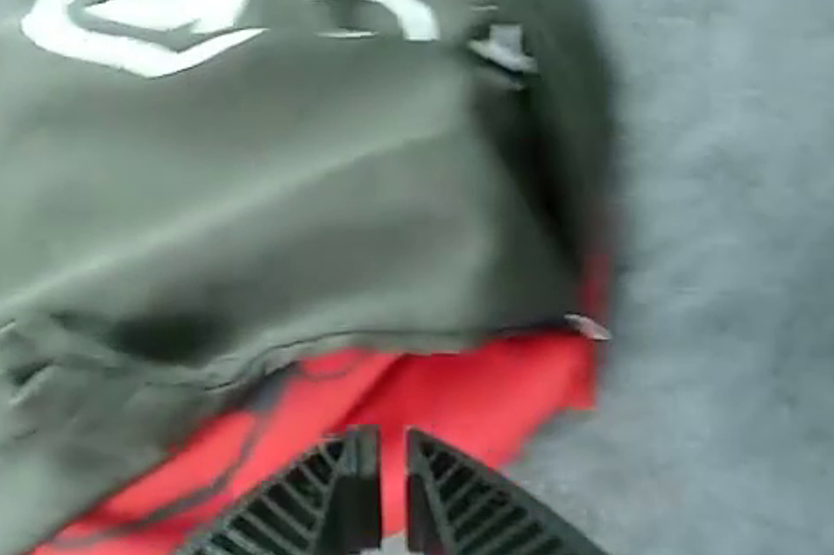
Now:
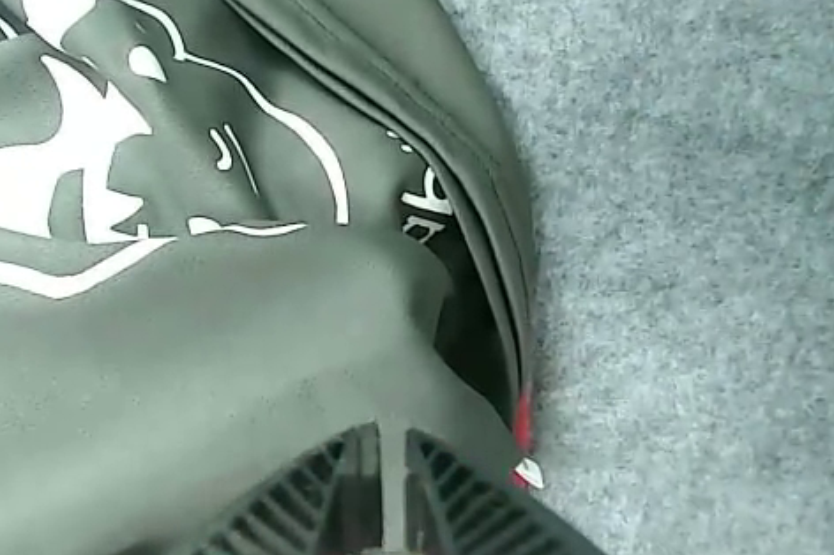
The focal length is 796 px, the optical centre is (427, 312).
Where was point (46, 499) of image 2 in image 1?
[127, 253]
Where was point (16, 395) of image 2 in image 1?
[114, 162]
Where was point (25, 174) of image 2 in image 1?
[149, 8]
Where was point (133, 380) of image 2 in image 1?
[214, 157]
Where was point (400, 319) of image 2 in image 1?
[459, 116]
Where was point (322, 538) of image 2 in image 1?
on the gripper
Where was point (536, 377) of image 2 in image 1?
[608, 264]
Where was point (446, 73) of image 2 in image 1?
out of view
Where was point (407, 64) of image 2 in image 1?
out of view
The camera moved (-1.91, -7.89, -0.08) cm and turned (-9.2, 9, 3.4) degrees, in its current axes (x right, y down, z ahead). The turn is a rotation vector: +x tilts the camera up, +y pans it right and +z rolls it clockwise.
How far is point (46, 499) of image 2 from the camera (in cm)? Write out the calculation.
Match in image 1: (127, 253)
Lens distortion: small
Corrected for the turn = (127, 253) rotated by (9.2, -9, -3.4) degrees = (-43, 136)
Parallax in y = 136 - 499 = -363 px
Pixels from centre = 136 - 312 = -176 px
Depth = (focal length * move down - pixels from centre * move ahead) / parallax = (796 * (-7.89) - (-176) * (-0.08)) / (-363) = (-6280.44 - 14.08) / (-363) = -6294.52 / (-363) = 17.3 cm
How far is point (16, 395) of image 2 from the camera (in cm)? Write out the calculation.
Match in image 1: (114, 162)
Lens distortion: small
Corrected for the turn = (114, 162) rotated by (9.2, -9, -3.4) degrees = (-74, 31)
Parallax in y = 31 - 395 = -364 px
Pixels from centre = 31 - 312 = -281 px
Depth = (focal length * move down - pixels from centre * move ahead) / parallax = (796 * (-7.89) - (-281) * (-0.08)) / (-364) = (-6280.44 - 22.48) / (-364) = -6302.92 / (-364) = 17.3 cm
